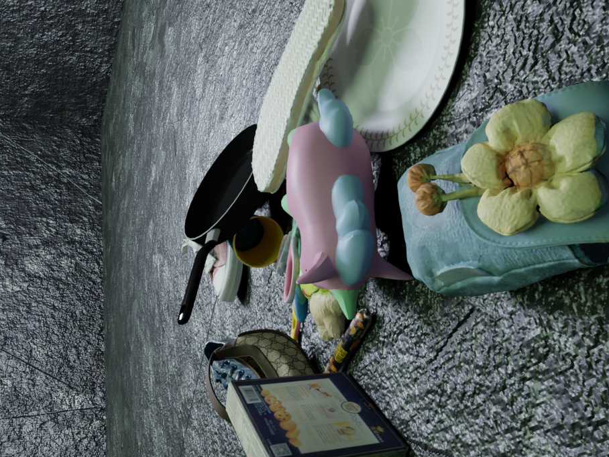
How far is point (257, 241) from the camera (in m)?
0.917
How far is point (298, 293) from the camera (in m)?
0.826
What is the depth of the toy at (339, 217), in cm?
64.1
